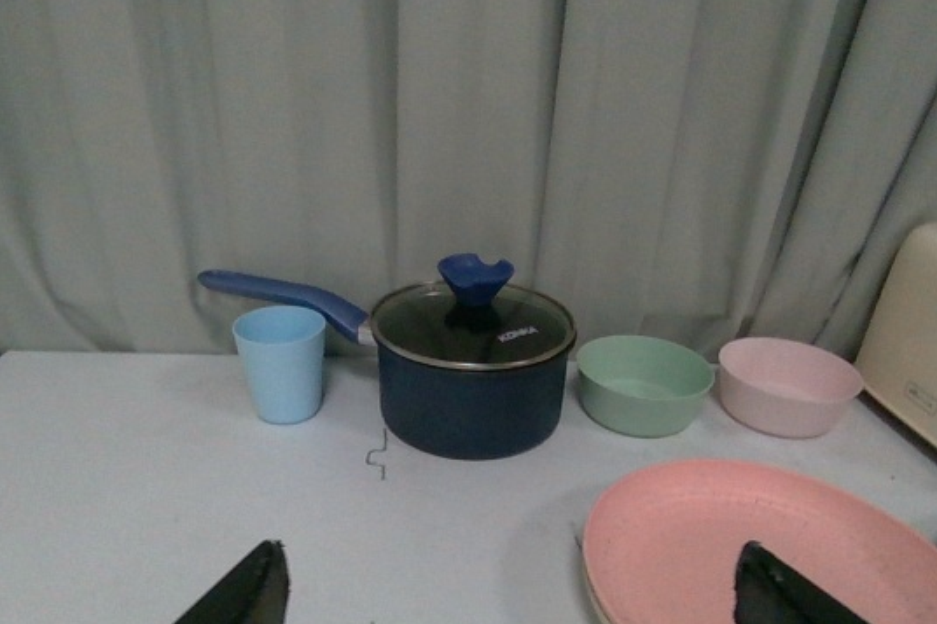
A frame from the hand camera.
Suppose a detector swapped the horizontal pixel positions of the cream toaster and the light blue plastic cup, with x growing rightward. Would the x-value it gives the cream toaster be too small or too large?
Too small.
With the gripper at the image centre, which of its sides is less likely to bump the cream toaster, right or left?
Left.
